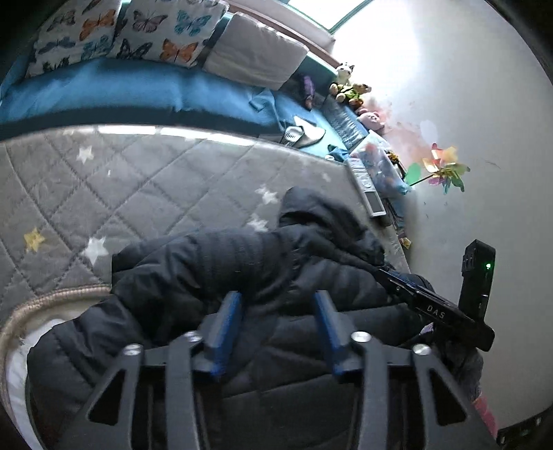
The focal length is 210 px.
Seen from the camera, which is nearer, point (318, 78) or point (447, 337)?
point (447, 337)

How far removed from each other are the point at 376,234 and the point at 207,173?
0.347 metres

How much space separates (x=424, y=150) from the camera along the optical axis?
107.2cm

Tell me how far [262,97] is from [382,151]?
0.771 meters

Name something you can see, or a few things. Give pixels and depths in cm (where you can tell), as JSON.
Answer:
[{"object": "grey quilted bed", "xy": [138, 180], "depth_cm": 19.2}, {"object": "pinwheel", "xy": [446, 169], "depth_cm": 76.8}, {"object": "black hooded puffer jacket", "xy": [207, 263], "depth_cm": 16.6}, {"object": "white wall", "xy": [484, 104]}]

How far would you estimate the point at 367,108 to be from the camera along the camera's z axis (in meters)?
1.362

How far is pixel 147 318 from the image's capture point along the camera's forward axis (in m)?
0.128

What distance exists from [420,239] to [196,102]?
1.563 metres

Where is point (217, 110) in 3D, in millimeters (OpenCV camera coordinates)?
(-279, -597, 836)

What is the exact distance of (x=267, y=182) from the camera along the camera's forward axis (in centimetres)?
30.8

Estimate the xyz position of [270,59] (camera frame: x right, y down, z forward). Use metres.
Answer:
(-0.044, -1.150, 1.000)

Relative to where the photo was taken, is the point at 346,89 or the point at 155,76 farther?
the point at 346,89

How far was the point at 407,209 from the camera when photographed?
1.272 meters

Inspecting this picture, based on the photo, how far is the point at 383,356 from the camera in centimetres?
6.3

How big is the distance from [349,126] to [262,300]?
60.06 inches

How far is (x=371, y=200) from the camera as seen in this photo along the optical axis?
44.8cm

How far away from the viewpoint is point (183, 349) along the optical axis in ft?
0.222

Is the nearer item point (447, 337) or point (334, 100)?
point (447, 337)
